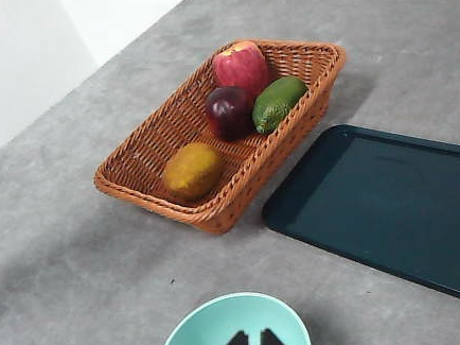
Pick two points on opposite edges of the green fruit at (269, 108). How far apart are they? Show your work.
Actual span ≈ 7.5 cm
Opposite edges: (254, 127), (295, 77)
Span in the image = √((295 - 254)² + (127 - 77)²) = 65 px
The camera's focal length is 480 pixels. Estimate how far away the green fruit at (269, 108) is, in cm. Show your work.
Distance = focal length · actual span / span in the image = 480 · 7.5 / 65 = 55.4 cm
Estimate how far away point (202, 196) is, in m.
0.531
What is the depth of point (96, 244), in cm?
55.8
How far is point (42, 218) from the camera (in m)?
0.623
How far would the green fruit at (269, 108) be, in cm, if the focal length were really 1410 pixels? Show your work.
Distance = focal length · actual span / span in the image = 1410 · 7.5 / 65 = 162.7 cm
